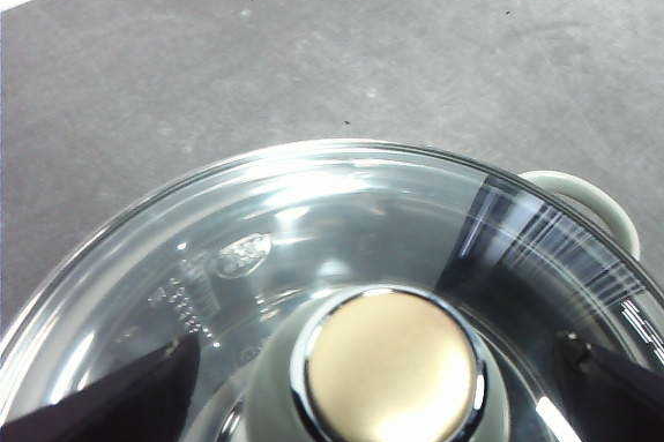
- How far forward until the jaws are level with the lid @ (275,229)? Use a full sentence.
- The remaining forward travel before the fingers are even with the lid @ (275,229) is 0.10 m.
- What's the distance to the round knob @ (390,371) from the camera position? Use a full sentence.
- The distance between the lens and the round knob @ (390,371) is 0.13 m.
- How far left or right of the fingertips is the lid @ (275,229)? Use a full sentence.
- Taken left-right from the claw, the lid @ (275,229) is located 0.04 m to the left.
